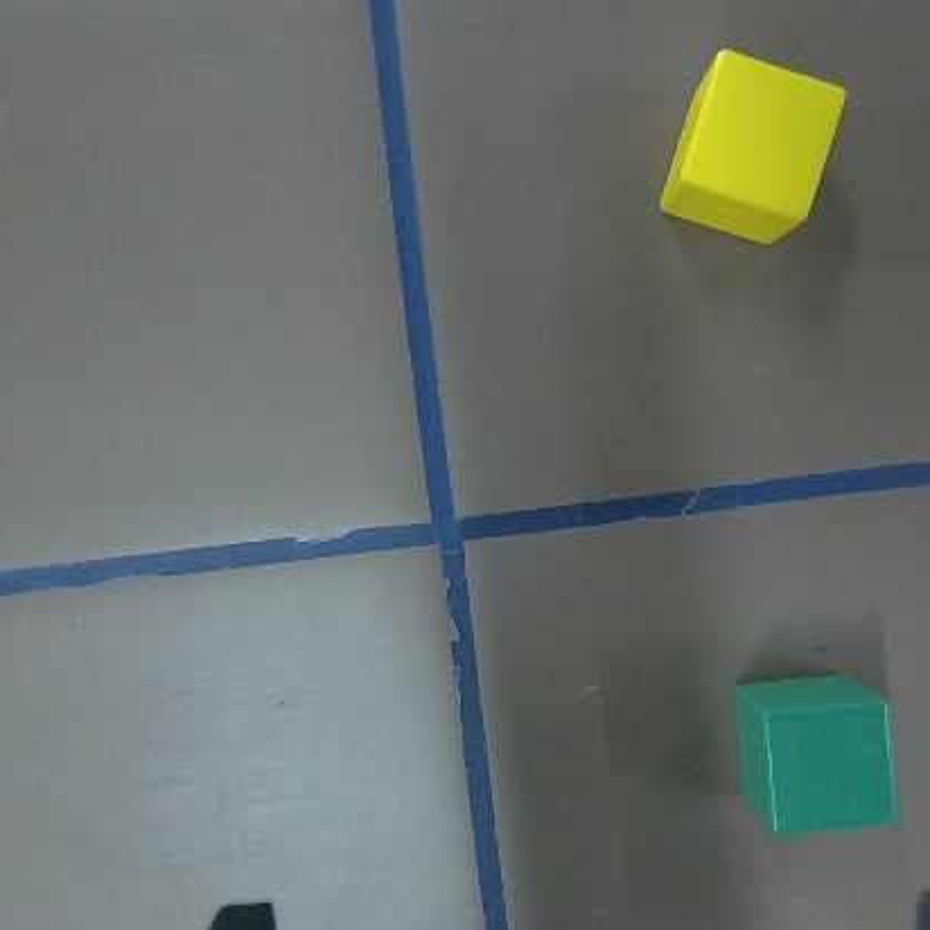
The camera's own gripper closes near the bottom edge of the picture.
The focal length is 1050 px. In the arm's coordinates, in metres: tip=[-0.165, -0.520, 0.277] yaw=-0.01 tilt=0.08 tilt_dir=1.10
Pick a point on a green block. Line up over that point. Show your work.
Green block: pixel (813, 743)
Where the gripper would land: (519, 652)
Offset right in the image ≈ 0.109 m
Offset up in the image ≈ -0.030 m
Image right, in the arm's axes = (cos(yaw), sin(yaw)) = (cos(-0.01), sin(-0.01)) = (1.000, -0.010)
Image up, in the arm's axes = (-sin(yaw), cos(yaw)) = (0.010, 1.000)
Move = offset right × image right + offset up × image up = 0.109 × (1.000, -0.010) + (-0.030) × (0.010, 1.000) = (0.109, -0.031) m
Goal = tip + move = (-0.165, -0.520) + (0.109, -0.031) = (-0.056, -0.551) m
Distance to move = √(0.109² + (-0.031)²) = 0.113 m
Lined up before the move (within 0.02 m)? 0.113 ≥ 0.02, so no
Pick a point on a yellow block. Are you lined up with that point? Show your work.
Yellow block: pixel (759, 129)
Where the gripper would land: (519, 652)
Offset right in the image ≈ 0.088 m
Offset up in the image ≈ 0.197 m
Image right, in the arm's axes = (cos(yaw), sin(yaw)) = (cos(-0.01), sin(-0.01)) = (1.000, -0.010)
Image up, in the arm's axes = (-sin(yaw), cos(yaw)) = (0.010, 1.000)
Move = offset right × image right + offset up × image up = 0.088 × (1.000, -0.010) + 0.197 × (0.010, 1.000) = (0.090, 0.196) m
Goal = tip + move = (-0.165, -0.520) + (0.090, 0.196) = (-0.075, -0.324) m
Distance to move = √(0.090² + 0.196²) = 0.216 m
Lined up (within 0.02 m)? 0.216 ≥ 0.02, so no
